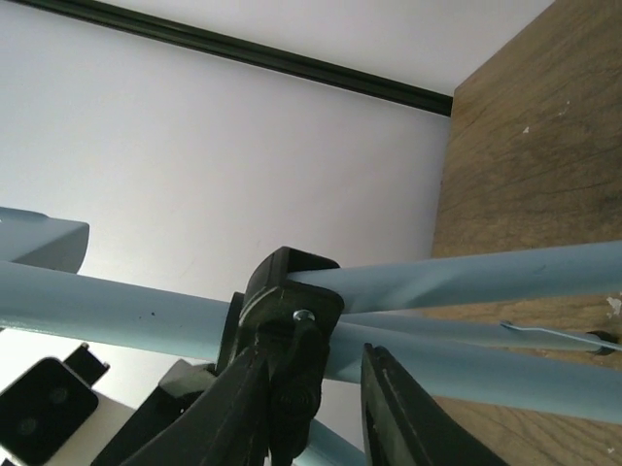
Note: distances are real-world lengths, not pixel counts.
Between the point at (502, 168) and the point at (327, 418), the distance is 51.1 centimetres.
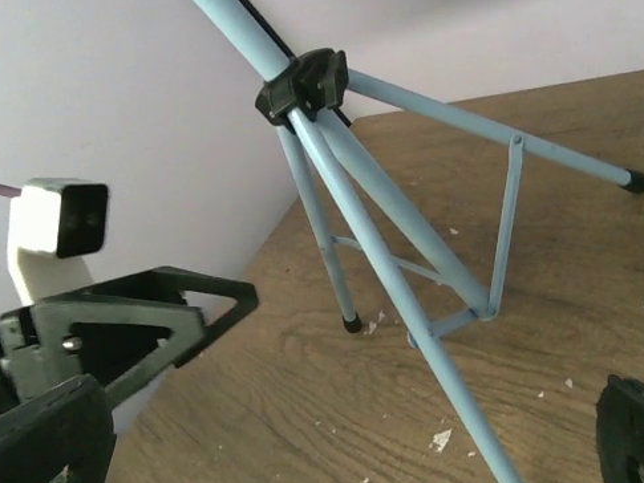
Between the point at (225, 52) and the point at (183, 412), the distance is 57.6 centimetres.
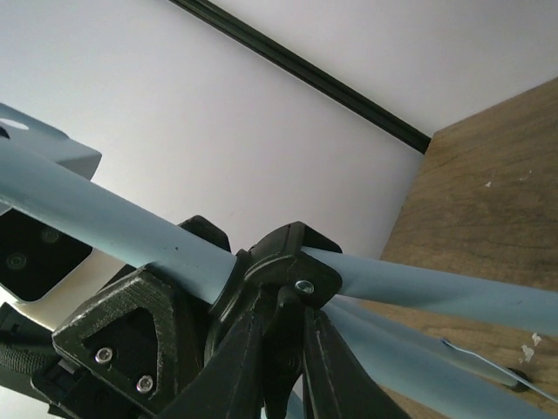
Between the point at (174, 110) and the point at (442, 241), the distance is 54.8 centimetres.
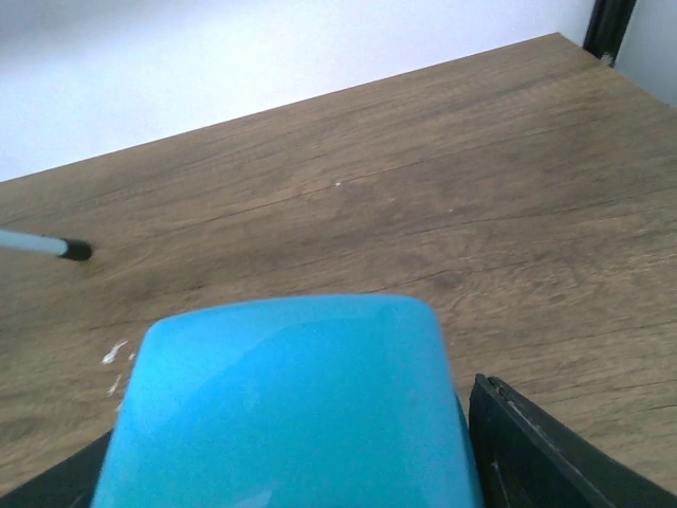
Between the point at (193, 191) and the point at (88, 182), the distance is 14.1 centimetres.
